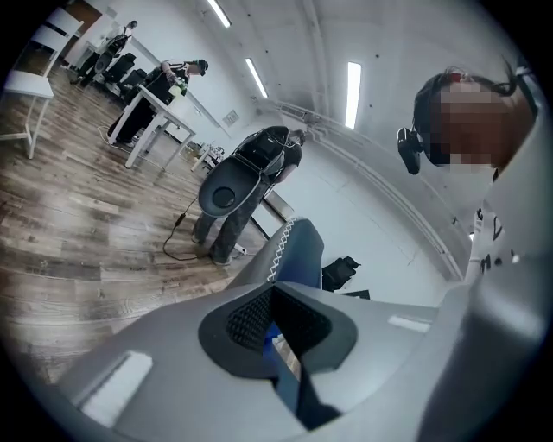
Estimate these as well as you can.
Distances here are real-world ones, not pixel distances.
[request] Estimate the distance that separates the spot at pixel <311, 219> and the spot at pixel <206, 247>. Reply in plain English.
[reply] The actual distance between the spot at pixel <311, 219> and the spot at pixel <206, 247> is close to 2.53 m.
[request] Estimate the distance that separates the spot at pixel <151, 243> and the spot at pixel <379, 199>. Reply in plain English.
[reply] The actual distance between the spot at pixel <151, 243> and the spot at pixel <379, 199> is close to 4.13 m.
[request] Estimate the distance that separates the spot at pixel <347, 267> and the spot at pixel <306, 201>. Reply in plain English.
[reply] The actual distance between the spot at pixel <347, 267> and the spot at pixel <306, 201> is close to 1.85 m.
